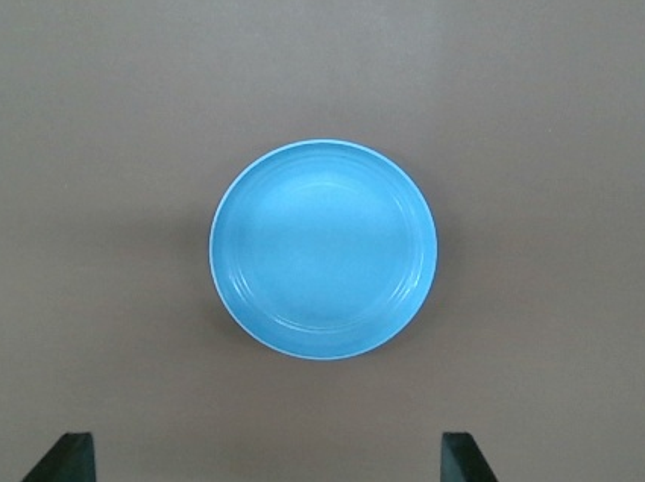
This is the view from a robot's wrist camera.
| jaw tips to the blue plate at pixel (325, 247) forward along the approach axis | 36.7cm |
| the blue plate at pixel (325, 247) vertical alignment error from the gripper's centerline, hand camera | 0.8cm up |
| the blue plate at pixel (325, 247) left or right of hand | right |
